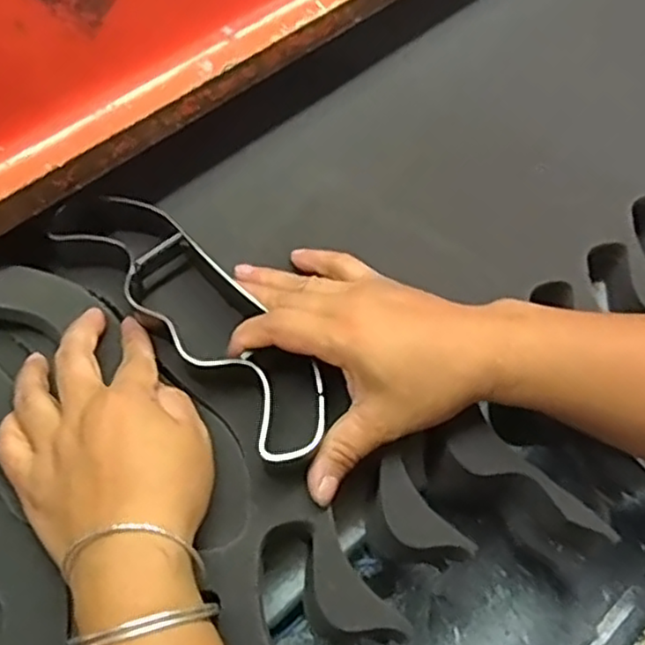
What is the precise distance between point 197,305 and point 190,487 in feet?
0.483

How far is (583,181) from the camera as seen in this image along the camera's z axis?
48.6 cm

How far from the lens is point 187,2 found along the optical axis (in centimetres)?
38.9

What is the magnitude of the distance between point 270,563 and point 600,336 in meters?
0.225

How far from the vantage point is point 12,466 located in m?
0.348

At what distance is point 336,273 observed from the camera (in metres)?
0.417

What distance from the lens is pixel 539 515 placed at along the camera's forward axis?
1.265 feet

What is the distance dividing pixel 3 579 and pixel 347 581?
170 mm

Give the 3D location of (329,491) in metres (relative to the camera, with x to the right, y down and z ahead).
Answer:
(0.003, 0.089, 0.362)

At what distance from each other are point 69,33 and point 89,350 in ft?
0.542

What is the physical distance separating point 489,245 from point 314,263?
0.382ft

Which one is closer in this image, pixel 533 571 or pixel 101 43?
pixel 101 43

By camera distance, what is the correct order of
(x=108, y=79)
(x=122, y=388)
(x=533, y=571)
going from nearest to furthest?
1. (x=122, y=388)
2. (x=108, y=79)
3. (x=533, y=571)

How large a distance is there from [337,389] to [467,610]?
0.559 feet

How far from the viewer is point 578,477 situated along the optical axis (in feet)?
1.448

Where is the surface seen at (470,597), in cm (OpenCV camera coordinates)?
(9.3, 17.2, 42.9)

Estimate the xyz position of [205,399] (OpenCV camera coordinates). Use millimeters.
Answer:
(-67, 44, 396)

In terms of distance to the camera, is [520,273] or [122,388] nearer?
[122,388]

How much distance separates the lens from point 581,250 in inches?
17.75

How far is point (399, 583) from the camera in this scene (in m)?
0.433

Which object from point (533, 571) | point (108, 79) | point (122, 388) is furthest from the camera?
point (533, 571)

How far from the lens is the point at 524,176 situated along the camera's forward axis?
0.489 m

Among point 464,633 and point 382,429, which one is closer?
point 382,429
